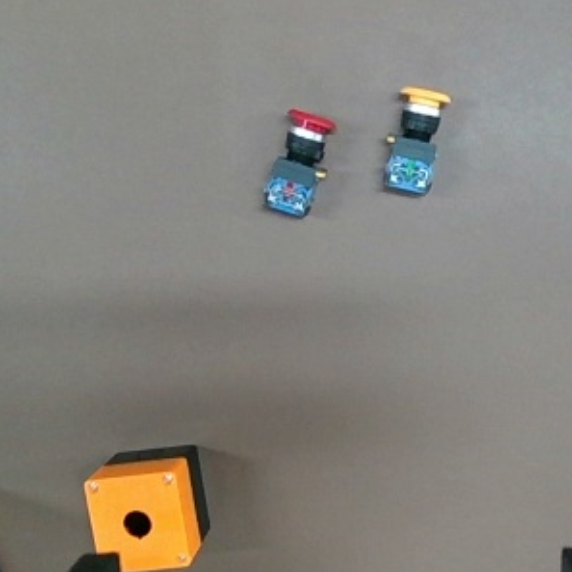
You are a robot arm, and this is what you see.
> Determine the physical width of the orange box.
0.088 metres
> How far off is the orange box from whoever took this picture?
0.568 metres
